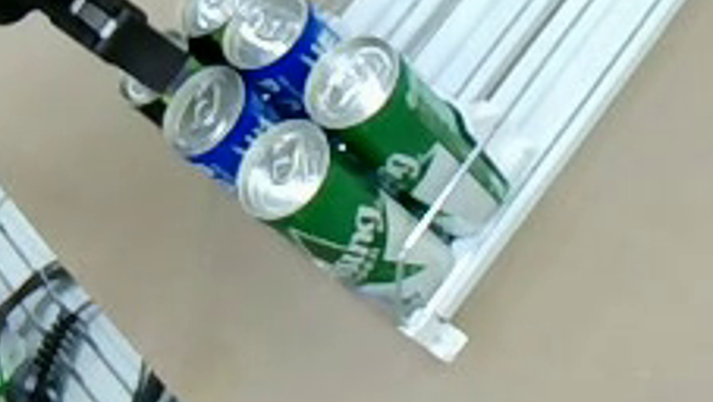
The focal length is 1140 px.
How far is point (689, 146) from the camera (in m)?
0.611
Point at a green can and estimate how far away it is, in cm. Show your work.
Location: (362, 92)
Edges: (374, 172), (441, 101)
Size in the image = sqrt((441 - 374)**2 + (172 - 101)**2) = 98 px
Physical size ~ 4.9 cm
Distance = focal length * physical size / size in the image = 1140 * 4.9 / 98 = 57.0 cm
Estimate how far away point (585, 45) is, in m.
0.669
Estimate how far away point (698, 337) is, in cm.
55.5
